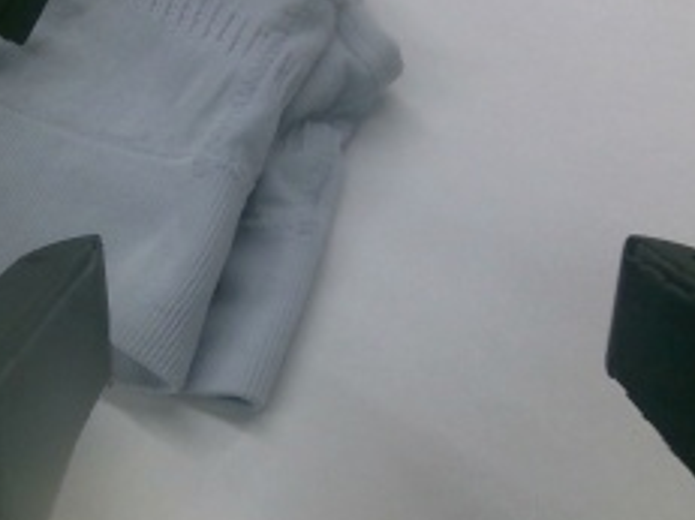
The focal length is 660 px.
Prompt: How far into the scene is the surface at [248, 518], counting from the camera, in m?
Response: about 0.151 m

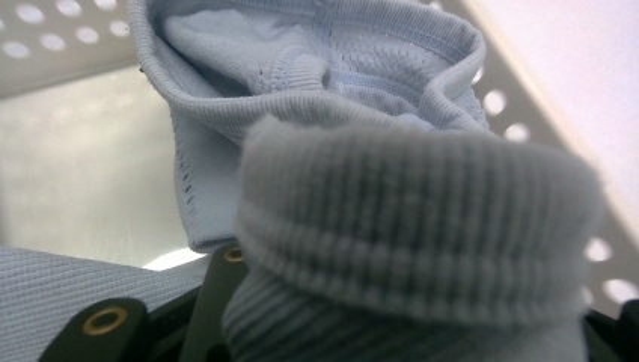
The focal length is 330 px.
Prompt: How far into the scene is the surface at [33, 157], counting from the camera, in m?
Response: about 0.155 m

